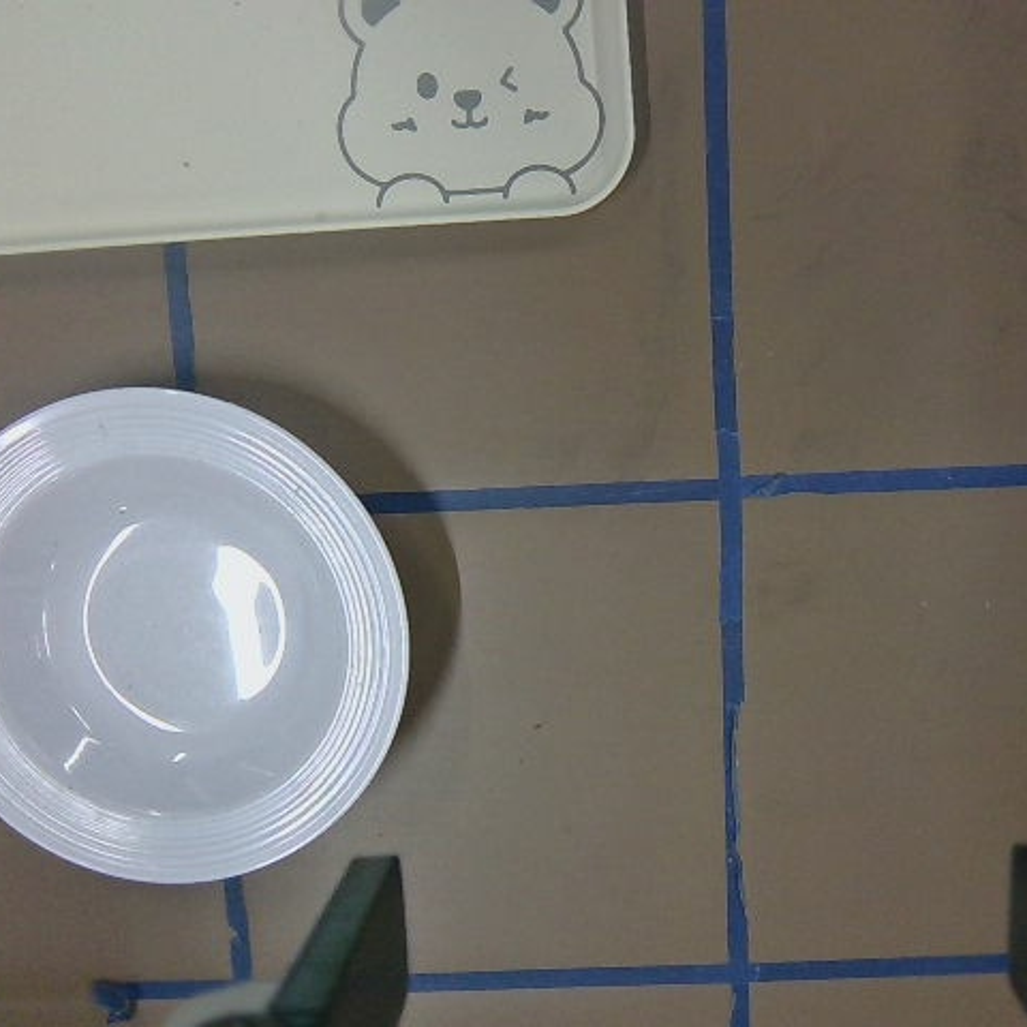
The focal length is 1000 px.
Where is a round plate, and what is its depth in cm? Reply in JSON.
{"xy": [174, 625], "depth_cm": 46.3}
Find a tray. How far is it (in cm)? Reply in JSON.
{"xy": [101, 123], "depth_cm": 43.2}
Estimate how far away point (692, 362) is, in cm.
44.7
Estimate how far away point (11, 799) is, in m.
0.45
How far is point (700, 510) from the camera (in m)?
0.46
